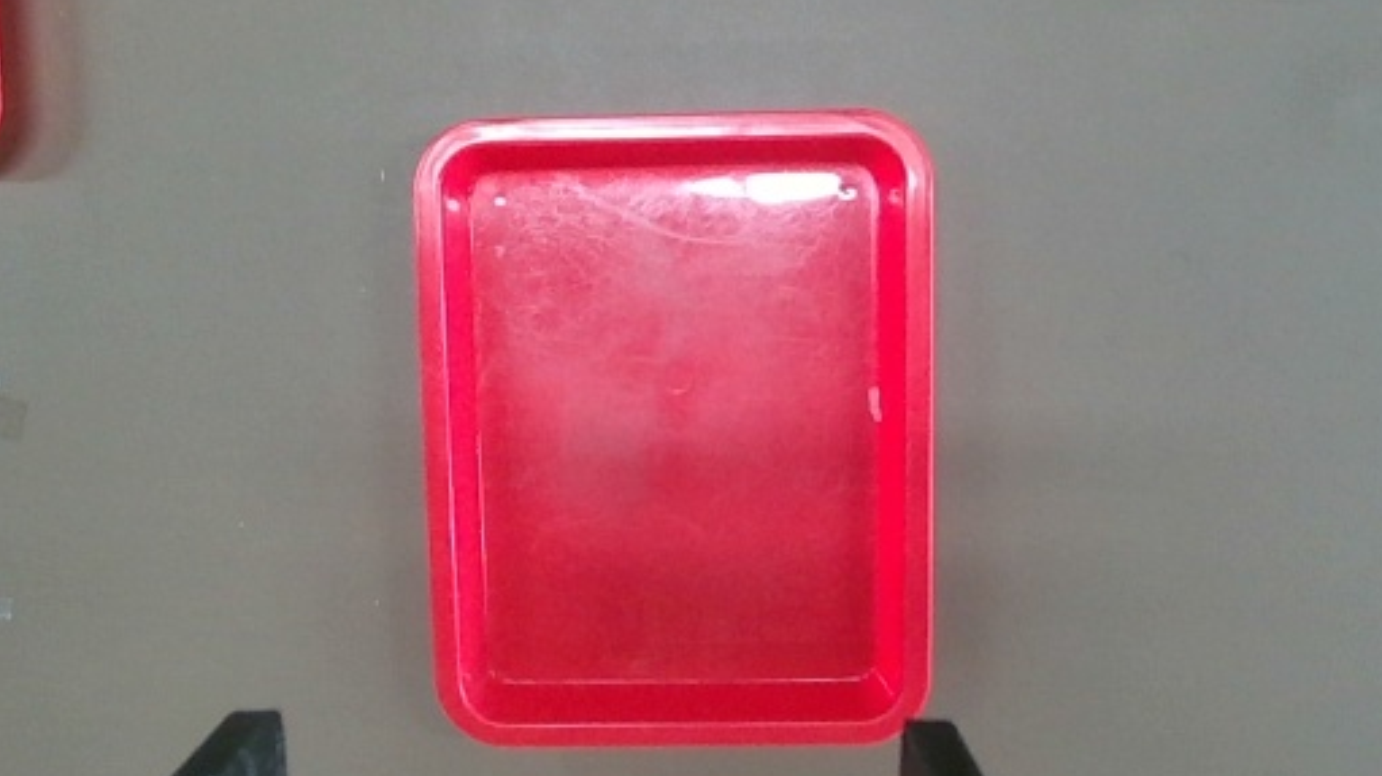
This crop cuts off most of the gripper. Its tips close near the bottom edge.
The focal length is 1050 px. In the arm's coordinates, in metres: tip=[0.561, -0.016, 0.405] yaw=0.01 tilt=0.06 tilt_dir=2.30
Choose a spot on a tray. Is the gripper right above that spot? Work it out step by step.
Tray: at (674, 309)
Where the gripper would land: (677, 418)
Gap right in the picture ≈ 0.000 m
Gap up in the picture ≈ 0.060 m
Picture right, in the arm's axes = (cos(yaw), sin(yaw)) = (cos(0.01), sin(0.01)) = (1.000, 0.010)
Picture up, in the arm's axes = (-sin(yaw), cos(yaw)) = (-0.010, 1.000)
Move = gap right * picture right + gap up * picture up = 0.000 * (1.000, 0.010) + 0.060 * (-0.010, 1.000) = (-0.001, 0.060) m
New position = tip + move = (0.561, -0.016) + (-0.001, 0.060) = (0.560, 0.044) m
Distance to move = sqrt((-0.001)^2 + 0.060^2) = 0.060 m
Lined up (within 0.02 m)? 0.060 >= 0.02, so no
